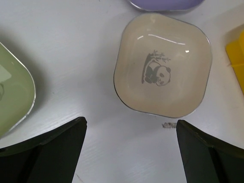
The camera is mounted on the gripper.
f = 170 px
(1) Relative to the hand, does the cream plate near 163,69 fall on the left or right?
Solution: right
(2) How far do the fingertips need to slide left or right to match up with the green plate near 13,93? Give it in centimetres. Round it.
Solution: left: 17 centimetres
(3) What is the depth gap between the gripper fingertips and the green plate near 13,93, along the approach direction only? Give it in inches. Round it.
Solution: 3 inches
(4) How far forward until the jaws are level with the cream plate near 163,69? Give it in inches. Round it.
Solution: 6 inches
